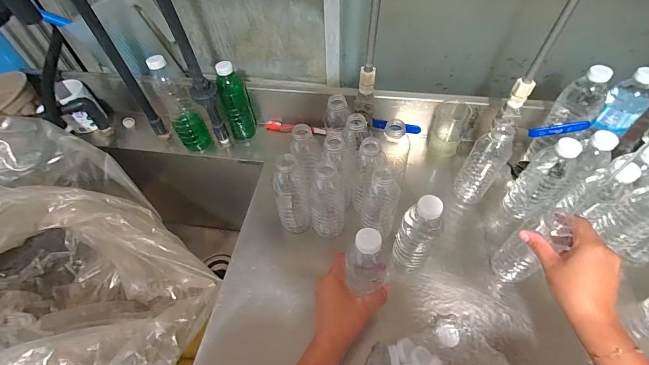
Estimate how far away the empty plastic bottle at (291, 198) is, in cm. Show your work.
Edge pixels: (284, 153), (298, 233)
Real span ~ 13.7 cm
Span in pixels = sqrt((298 - 284)**2 + (233 - 153)**2) = 81 px
Focal length ~ 320 px
Distance from the camera = focal length * real span / span in pixels = 320 * 13.7 / 81 = 54.1 cm
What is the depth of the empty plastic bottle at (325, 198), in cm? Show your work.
Edge pixels: (327, 159), (327, 237)
Real span ~ 13.1 cm
Span in pixels = 237 - 159 = 78 px
Distance from the camera = focal length * real span / span in pixels = 320 * 13.1 / 78 = 53.7 cm
